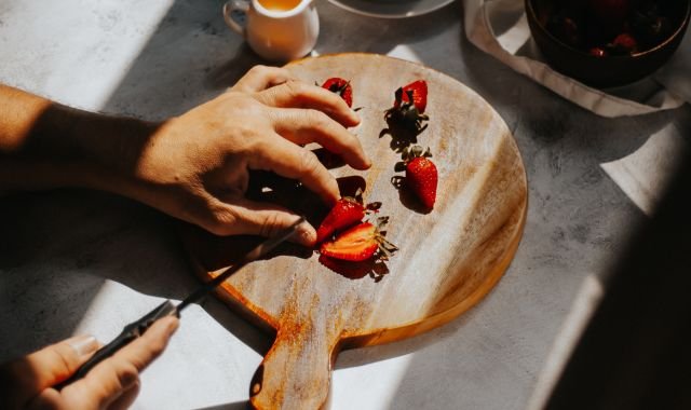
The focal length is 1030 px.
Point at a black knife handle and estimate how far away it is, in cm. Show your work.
Location: (122, 340)
Endpoints: (56, 388), (172, 303)
Size in pixels = sqrt((172 - 56)^2 + (388 - 303)^2) = 144 px
True size: about 9.0 cm
Distance = focal length * true size / size in pixels = 1030 * 9.0 / 144 = 64.4 cm
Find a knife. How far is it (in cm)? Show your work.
Location: (176, 310)
Endpoints: (55, 387), (303, 221)
Size in pixels = sqrt((303 - 55)^2 + (387 - 221)^2) = 298 px
True size: about 18.7 cm
Distance = focal length * true size / size in pixels = 1030 * 18.7 / 298 = 64.6 cm
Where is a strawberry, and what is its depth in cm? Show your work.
Location: (360, 243)
Endpoints: (320, 250), (394, 245)
Size in pixels = sqrt((394 - 320)^2 + (250 - 245)^2) = 74 px
True size: about 5.4 cm
Distance = focal length * true size / size in pixels = 1030 * 5.4 / 74 = 75.2 cm
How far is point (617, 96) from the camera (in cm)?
84.7
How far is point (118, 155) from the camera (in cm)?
74.6
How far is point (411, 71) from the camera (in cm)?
82.7
